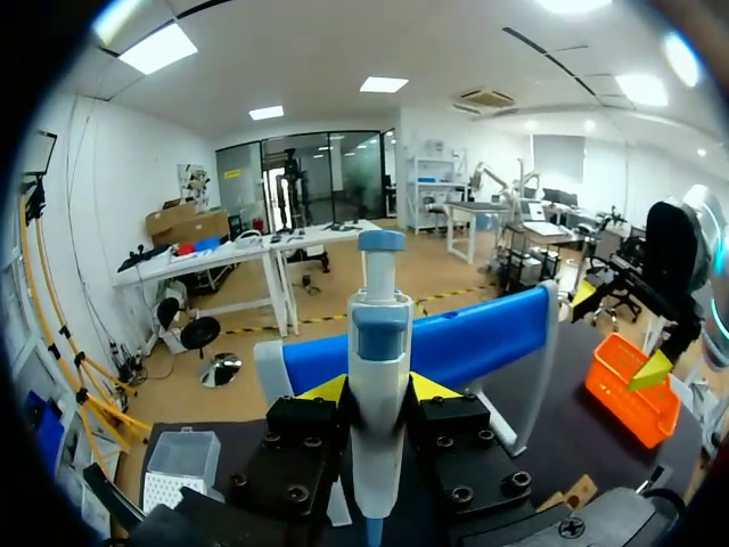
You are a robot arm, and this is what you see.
**If you measured straight from the stand at (478, 336) to the pipette at (378, 331) with a ruler, what would you get?**
0.13m

**The pipette at (378, 331) vs the stand at (478, 336): is the first one farther from the camera? (yes/no)**
no

**Length of the straight line joining the surface at (295, 104) and the surface at (216, 140)?**
2.37m

**how far away is the surface at (216, 140) from the camera in this shot**
3.91m

**Find the distance between the surface at (252, 157) and the camera.**
4.43m

**how much farther is the surface at (429, 112) compared to the surface at (341, 490)**
3.61m

